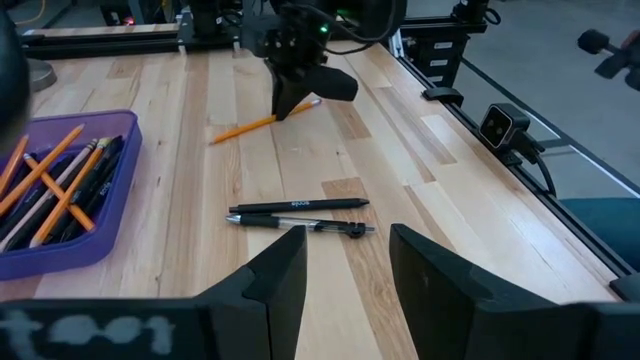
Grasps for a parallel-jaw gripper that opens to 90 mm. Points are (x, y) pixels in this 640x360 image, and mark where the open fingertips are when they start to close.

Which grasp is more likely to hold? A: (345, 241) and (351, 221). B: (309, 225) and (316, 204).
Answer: A

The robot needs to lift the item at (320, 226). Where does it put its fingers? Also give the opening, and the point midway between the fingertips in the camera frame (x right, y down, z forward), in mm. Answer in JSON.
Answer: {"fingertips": [[342, 244], [344, 217]], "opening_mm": 34, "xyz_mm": [21, 47, 320]}

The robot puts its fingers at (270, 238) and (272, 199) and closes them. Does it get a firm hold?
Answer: Yes

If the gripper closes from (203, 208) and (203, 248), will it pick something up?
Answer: No

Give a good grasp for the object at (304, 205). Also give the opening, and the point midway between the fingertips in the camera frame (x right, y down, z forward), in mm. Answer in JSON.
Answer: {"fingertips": [[298, 198], [300, 219]], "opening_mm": 30, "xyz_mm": [-24, 26, 341]}

